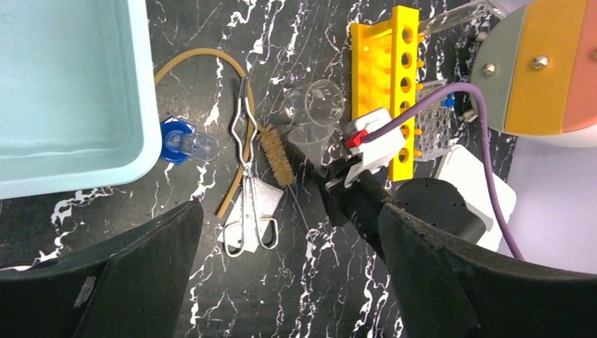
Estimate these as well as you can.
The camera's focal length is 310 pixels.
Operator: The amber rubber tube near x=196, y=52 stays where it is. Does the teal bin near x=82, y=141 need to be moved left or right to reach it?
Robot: Right.
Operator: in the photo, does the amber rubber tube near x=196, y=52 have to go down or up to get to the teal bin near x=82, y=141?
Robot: Down.
